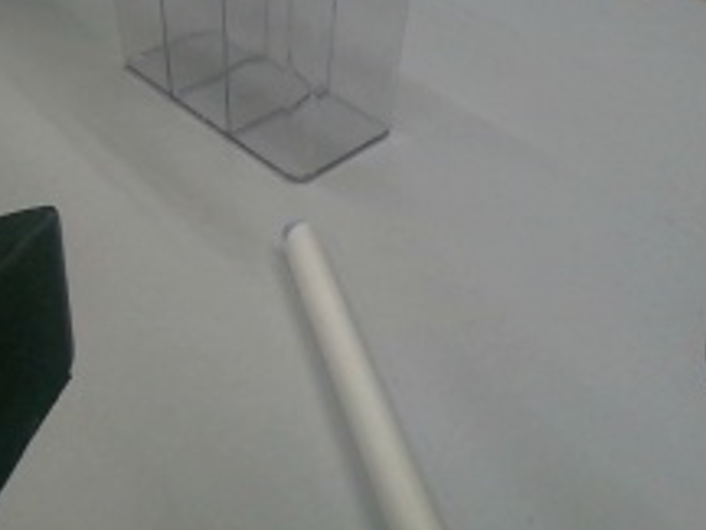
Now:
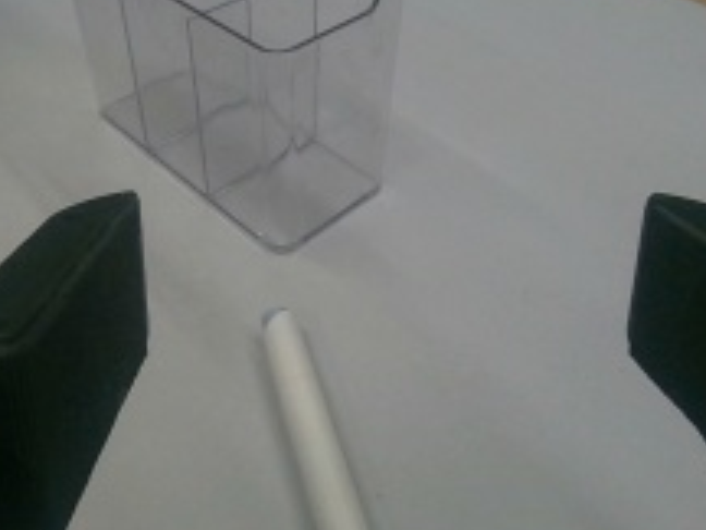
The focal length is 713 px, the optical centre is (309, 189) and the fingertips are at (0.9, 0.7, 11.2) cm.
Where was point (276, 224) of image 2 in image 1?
[293, 157]
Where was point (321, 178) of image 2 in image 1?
[335, 122]
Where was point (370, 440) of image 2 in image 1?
[387, 336]
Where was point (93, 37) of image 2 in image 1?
out of view
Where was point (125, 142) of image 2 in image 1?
[150, 90]
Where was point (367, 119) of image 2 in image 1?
[378, 74]
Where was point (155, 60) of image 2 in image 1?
[185, 11]
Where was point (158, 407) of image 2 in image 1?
[186, 303]
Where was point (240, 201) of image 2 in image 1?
[259, 139]
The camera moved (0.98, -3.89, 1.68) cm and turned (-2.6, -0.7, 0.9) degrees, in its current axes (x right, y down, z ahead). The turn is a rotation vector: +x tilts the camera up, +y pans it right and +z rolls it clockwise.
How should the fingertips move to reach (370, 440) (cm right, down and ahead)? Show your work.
Match in image 1: (387, 336)
Lens distortion: small
Corrected for the turn = (387, 336) rotated by (2.6, 0.7, -0.9) degrees = (397, 301)
Parallax in y = 301 − 440 = -139 px
Pixels from centre = 301 − 189 = 112 px
Depth = (focal length × move down − pixels from centre × move ahead) / parallax = (713 × (-3.89) − 112 × 1.68) / (-139) = (-2773.57 − 188.16) / (-139) = -2961.73 / (-139) = 21.3 cm
Right of the camera = (x − centre x) × depth / focal length = (370 − 309) × 21.3 / 713 = 1.8 cm
Down from the camera = (y − centre y) × depth / focal length = (440 − 189) × 21.3 / 713 = 7.5 cm
From the fingertips = (right, down, depth) − fingertips = (1.8, 7.5, 21.3) − (0.9, 0.7, 11.2) = (0.9, 6.8, 10.1) cm
Between the fingers? no
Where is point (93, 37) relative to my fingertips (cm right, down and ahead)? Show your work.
Match in image 1: out of view, so can't triangulate
Estimated depth ≈ 29.0 cm
Right of the camera = (x − centre x) × depth / focal length = (93 − 309) × 29.0 / 713 = -8.8 cm
Down from the camera = (y − centre y) × depth / focal length = (37 − 189) × 29.0 / 713 = -6.2 cm
From the fingertips = (right, down, depth) − fingertips = (-8.8, -6.2, 29.0) − (0.9, 0.7, 11.2) = (-9.7, -6.9, 17.8) cm
Between the fingers? no
